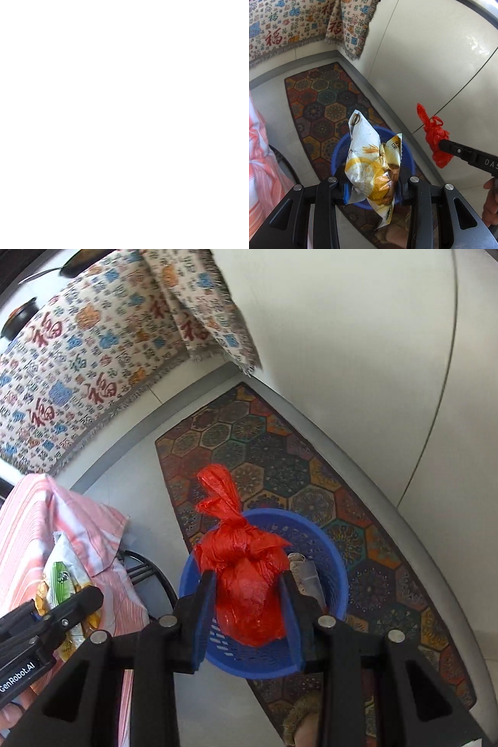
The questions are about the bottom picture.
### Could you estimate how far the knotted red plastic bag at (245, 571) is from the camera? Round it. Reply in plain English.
The knotted red plastic bag at (245, 571) sits 11cm from the camera.

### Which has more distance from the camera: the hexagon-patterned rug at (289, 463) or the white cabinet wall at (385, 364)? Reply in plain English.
Out of the white cabinet wall at (385, 364) and the hexagon-patterned rug at (289, 463), the one further from the camera is the hexagon-patterned rug.

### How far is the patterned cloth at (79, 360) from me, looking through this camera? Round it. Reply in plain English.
From the lens, the patterned cloth at (79, 360) is about 53cm away.

